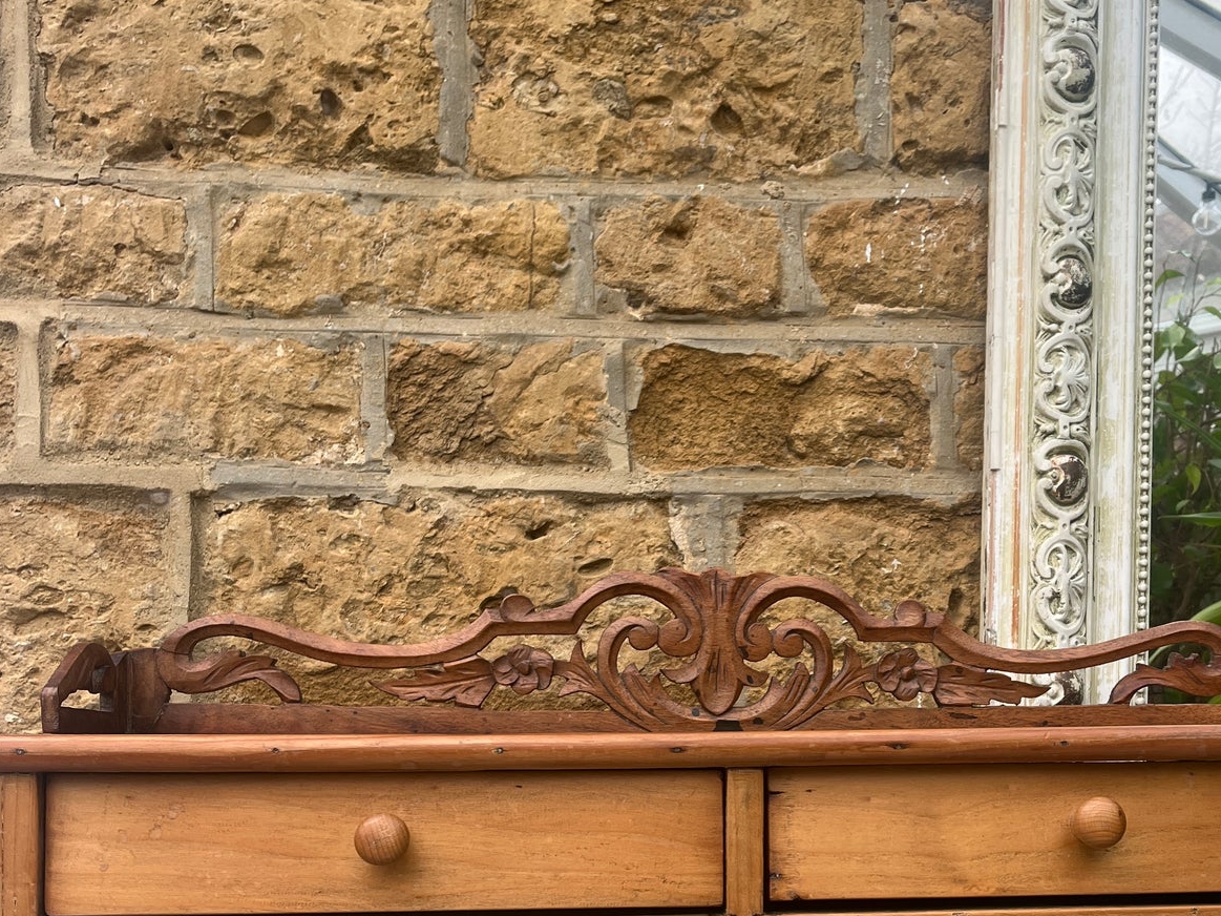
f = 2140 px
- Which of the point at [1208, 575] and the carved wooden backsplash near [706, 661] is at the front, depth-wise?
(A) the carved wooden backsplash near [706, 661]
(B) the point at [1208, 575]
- (A)
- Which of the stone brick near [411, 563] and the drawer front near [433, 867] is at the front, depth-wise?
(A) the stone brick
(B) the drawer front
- (B)
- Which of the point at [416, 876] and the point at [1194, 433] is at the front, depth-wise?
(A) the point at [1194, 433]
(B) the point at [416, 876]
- (B)
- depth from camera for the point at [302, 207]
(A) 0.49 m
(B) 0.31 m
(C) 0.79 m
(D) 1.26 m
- (D)
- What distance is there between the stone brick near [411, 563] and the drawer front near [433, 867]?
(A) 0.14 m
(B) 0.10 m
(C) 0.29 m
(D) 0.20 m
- (C)
